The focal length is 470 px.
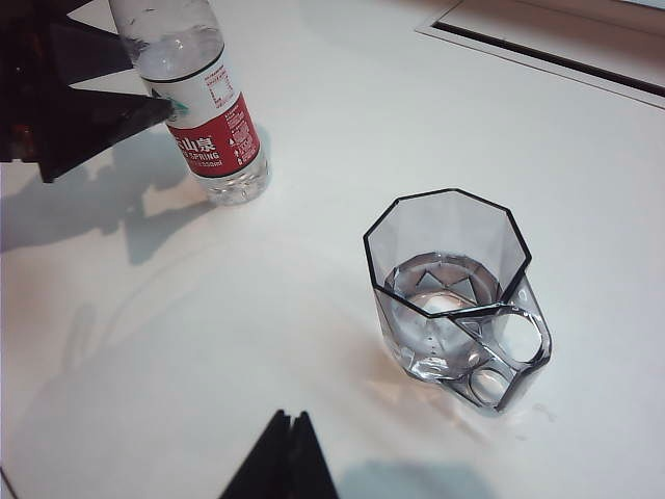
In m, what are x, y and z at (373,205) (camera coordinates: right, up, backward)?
(0.029, 0.036, -0.395)

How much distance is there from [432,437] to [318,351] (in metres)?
0.09

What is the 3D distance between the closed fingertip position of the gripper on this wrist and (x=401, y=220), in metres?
0.18

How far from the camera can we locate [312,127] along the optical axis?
469mm

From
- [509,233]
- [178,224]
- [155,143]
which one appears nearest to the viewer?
[509,233]

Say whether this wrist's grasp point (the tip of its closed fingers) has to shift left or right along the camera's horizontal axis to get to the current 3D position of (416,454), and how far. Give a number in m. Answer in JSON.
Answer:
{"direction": "right", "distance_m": 0.054}

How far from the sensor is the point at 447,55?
1.676 ft

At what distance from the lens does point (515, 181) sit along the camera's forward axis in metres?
0.39

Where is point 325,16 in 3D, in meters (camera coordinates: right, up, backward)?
(-0.016, 0.292, -0.599)

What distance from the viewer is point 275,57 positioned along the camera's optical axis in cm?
55.6

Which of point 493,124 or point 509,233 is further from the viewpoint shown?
point 493,124

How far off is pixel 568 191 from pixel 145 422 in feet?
1.15

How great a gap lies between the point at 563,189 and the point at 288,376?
0.26 metres

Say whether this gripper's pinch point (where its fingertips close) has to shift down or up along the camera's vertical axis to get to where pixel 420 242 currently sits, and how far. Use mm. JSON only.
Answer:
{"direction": "up", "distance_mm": 40}

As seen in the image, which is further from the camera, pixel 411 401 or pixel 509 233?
pixel 411 401

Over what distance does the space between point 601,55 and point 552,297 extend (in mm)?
297

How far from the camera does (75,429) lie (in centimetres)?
31.1

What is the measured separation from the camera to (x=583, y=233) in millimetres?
350

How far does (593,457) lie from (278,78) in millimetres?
456

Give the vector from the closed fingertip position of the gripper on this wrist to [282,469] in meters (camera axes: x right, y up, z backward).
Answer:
(-0.002, -0.004, 0.007)

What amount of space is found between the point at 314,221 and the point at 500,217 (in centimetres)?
18.0

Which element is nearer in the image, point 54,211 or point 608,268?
point 608,268

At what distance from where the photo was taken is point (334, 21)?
1.930 ft

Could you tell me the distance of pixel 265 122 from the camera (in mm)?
484

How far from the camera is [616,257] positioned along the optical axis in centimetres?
33.4

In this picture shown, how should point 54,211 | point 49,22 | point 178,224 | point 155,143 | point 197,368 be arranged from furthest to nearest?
1. point 155,143
2. point 54,211
3. point 178,224
4. point 197,368
5. point 49,22

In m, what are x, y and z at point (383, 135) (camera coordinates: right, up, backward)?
(0.043, 0.106, -0.447)
